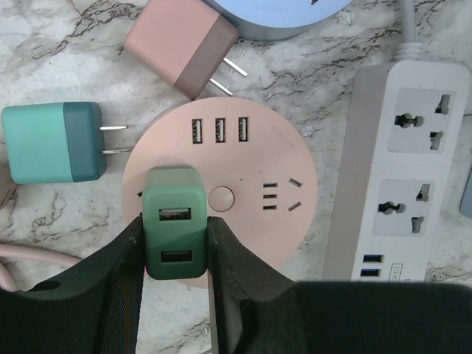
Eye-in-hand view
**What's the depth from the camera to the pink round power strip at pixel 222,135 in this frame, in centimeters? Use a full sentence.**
The pink round power strip at pixel 222,135 has a depth from the camera of 16.7 centimeters.

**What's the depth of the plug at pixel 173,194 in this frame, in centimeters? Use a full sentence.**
The plug at pixel 173,194 has a depth from the camera of 12.6 centimeters.

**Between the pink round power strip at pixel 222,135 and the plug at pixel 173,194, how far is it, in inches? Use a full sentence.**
The pink round power strip at pixel 222,135 lies at a distance from the plug at pixel 173,194 of about 2.2 inches.

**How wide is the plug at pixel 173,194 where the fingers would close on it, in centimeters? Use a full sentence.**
The breadth of the plug at pixel 173,194 is about 2.5 centimeters.

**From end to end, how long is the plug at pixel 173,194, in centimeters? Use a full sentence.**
The span of the plug at pixel 173,194 along its longest direction is 5.1 centimeters.

